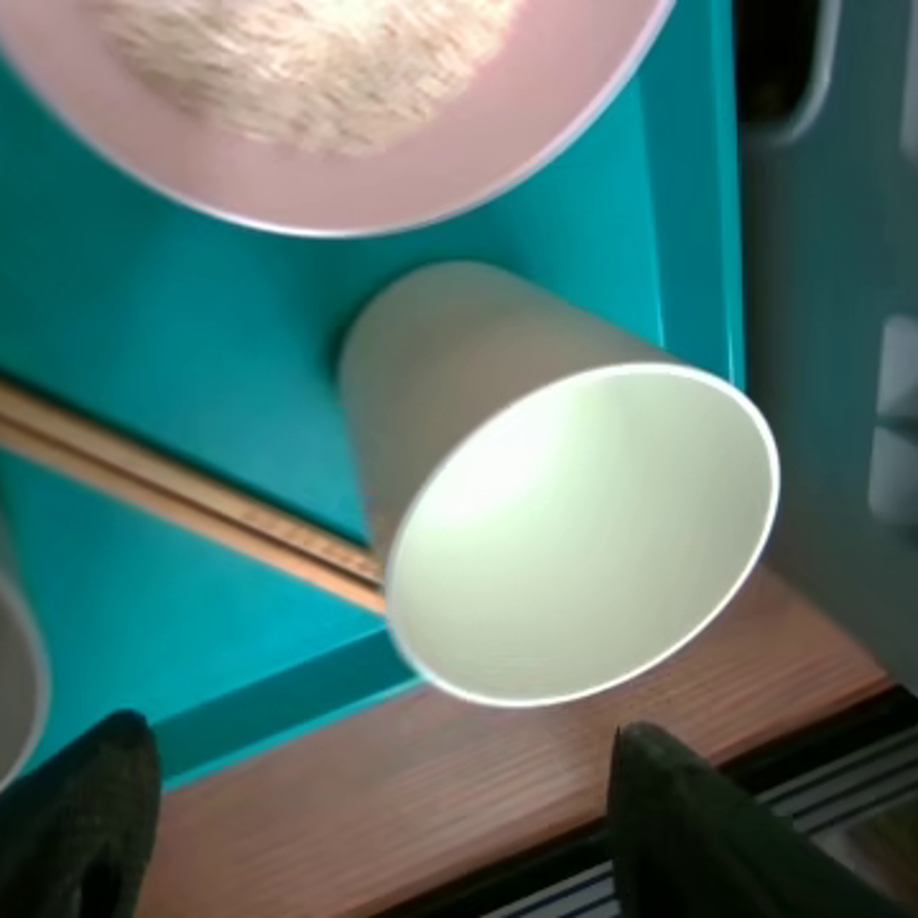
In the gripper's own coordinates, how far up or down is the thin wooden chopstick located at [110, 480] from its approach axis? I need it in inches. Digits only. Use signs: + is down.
0.9
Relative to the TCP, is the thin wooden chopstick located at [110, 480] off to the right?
no
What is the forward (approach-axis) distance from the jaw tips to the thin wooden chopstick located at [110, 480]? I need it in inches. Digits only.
4.4
